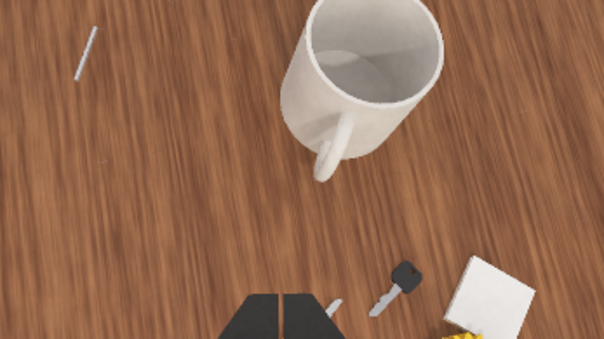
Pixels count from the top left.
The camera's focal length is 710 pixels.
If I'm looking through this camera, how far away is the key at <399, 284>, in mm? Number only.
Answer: 504
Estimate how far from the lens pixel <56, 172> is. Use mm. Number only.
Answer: 485
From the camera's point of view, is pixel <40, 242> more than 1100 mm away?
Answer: No.
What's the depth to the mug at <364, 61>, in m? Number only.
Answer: 0.553
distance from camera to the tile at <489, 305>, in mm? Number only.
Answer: 509
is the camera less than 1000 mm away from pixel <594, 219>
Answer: Yes.
